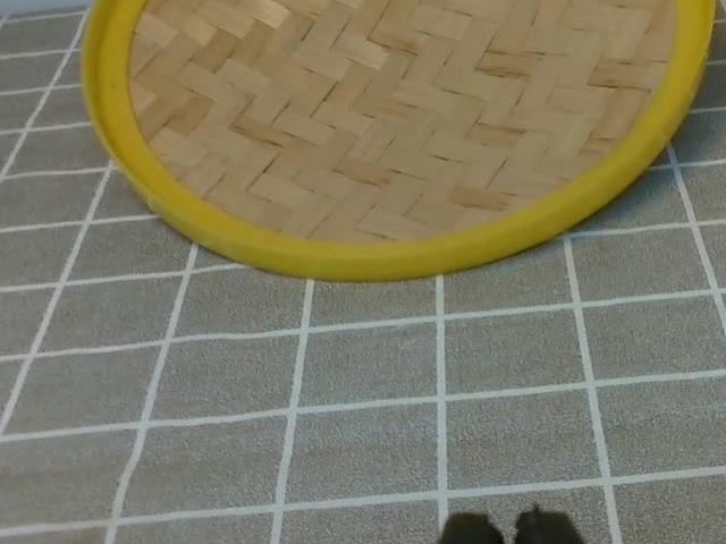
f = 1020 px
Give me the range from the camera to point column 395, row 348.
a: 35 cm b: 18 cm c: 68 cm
a

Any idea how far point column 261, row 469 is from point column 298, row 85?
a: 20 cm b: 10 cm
a

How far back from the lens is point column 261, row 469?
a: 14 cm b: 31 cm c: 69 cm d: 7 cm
b

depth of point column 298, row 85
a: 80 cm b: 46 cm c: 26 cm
b

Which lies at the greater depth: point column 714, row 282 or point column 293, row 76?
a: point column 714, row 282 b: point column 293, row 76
b

